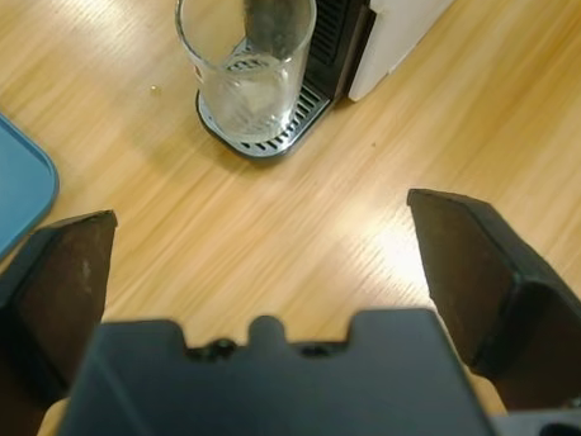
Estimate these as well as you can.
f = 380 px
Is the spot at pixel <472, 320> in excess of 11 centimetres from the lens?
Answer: No.
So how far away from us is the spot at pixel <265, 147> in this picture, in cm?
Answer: 27.1
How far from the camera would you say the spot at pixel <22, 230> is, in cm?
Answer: 25.9
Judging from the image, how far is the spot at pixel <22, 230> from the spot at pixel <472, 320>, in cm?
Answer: 29.1
